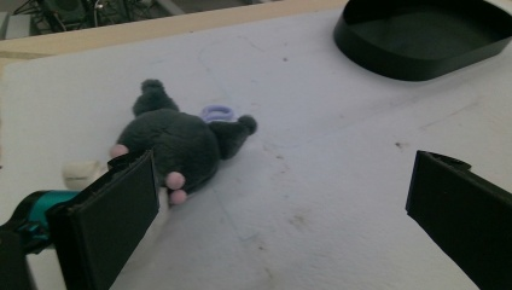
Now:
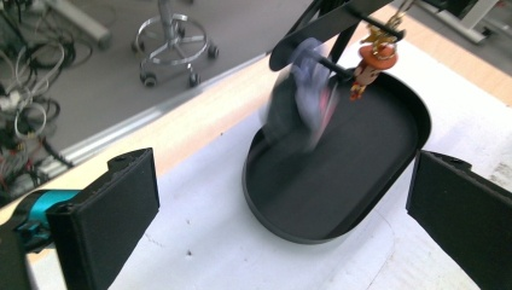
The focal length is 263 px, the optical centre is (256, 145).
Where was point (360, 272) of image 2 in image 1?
[442, 106]
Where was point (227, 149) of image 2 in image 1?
[321, 19]
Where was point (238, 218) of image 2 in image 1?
[328, 52]
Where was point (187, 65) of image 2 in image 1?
hidden
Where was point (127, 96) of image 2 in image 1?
hidden
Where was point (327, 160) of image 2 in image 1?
[410, 41]
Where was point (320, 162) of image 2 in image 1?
[403, 41]
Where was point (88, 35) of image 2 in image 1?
hidden
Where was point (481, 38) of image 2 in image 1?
out of view
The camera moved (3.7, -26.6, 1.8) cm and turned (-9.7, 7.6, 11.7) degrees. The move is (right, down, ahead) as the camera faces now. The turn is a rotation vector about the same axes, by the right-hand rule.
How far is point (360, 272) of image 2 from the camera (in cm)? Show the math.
In image 1: (442, 106)
Lens distortion: small
Without the rotation = (442, 106) rotated by (9.7, -7.6, -11.7) degrees = (386, 31)
Disparity in y = 31 - 272 = -241 px
Pixels from centre = 31 - 145 = -114 px
Depth = (focal length * move down - pixels from centre * move ahead) / disparity = (263 * (-26.6) - (-114) * 1.8) / (-241) = (-6995.8 - (-205.2)) / (-241) = -6790.6 / (-241) = 28.2 cm
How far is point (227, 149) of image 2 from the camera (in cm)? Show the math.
In image 1: (321, 19)
Lens distortion: small
Without the rotation = (321, 19) rotated by (9.7, -7.6, -11.7) degrees = (256, -46)
Disparity in y = -46 - 149 = -195 px
Pixels from centre = -46 - 145 = -191 px
Depth = (focal length * move down - pixels from centre * move ahead) / disparity = (263 * (-26.6) - (-191) * 1.8) / (-195) = (-6995.8 - (-343.8)) / (-195) = -6652 / (-195) = 34.1 cm
